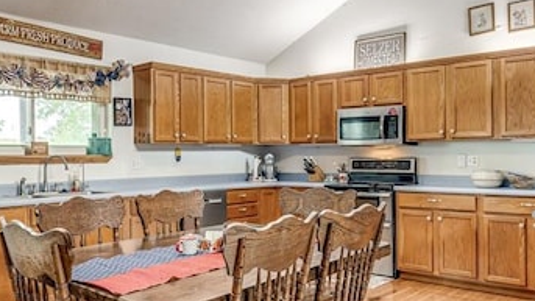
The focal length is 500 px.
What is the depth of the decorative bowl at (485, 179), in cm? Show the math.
Edges: (470, 178), (504, 178)
True size ≈ 31.8 cm
Size in the image = 504 - 470 = 34 px
Distance = focal length · true size / size in the image = 500 · 31.8 / 34 = 467.6 cm
